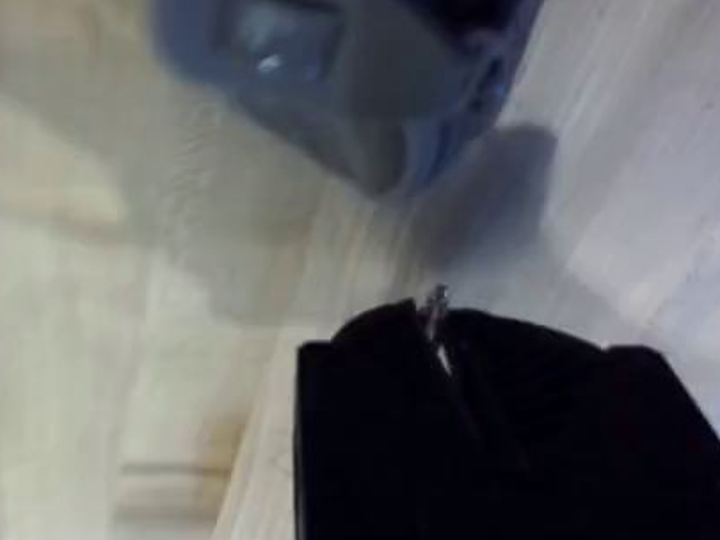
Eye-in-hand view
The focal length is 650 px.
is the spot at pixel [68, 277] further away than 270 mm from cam No.
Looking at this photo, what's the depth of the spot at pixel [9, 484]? 248 mm.
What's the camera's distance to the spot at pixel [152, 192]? 185 mm.
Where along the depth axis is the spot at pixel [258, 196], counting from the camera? 193 mm.
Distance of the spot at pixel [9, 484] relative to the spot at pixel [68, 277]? 111 mm.
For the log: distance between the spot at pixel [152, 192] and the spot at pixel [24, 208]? 38 mm.
